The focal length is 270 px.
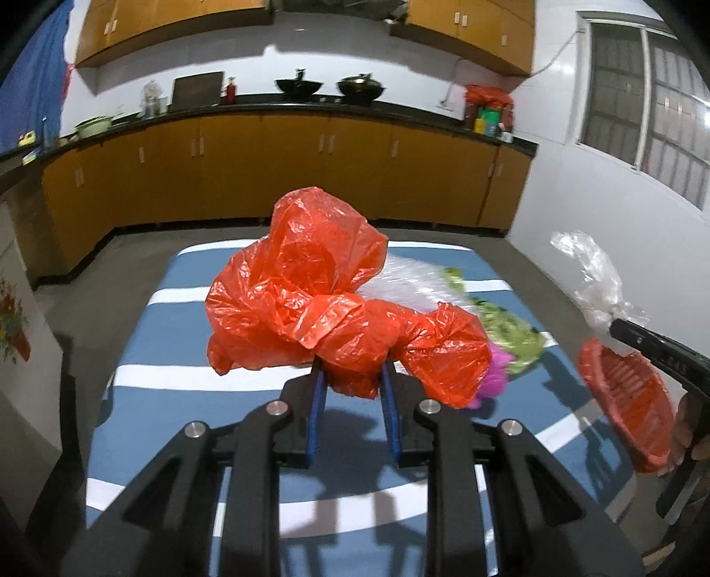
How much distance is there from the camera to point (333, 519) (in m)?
0.140

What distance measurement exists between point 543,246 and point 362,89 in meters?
1.661

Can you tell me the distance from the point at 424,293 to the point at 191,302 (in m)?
0.277

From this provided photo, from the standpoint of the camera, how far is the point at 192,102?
4.481 ft

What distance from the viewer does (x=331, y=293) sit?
0.112m

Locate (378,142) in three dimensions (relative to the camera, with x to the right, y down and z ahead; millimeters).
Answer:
(144, -876, 1442)

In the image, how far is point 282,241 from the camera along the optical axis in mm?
113

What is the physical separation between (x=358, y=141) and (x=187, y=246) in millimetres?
1173

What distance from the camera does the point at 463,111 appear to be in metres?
1.840

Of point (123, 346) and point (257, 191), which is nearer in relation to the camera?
point (123, 346)

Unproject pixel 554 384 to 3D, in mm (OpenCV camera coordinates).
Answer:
(247, 116, 254)

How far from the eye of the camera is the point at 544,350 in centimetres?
30.3

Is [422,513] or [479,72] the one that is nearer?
[422,513]

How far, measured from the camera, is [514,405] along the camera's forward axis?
232 mm

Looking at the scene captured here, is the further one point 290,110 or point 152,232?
point 152,232

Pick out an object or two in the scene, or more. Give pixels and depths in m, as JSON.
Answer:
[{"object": "red bag", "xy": [311, 289], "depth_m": 0.110}, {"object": "worktop", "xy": [178, 400], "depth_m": 0.194}, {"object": "green wrapper", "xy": [515, 329], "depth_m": 0.290}]

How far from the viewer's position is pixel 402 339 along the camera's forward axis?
0.110m

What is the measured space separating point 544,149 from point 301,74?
5.900 feet
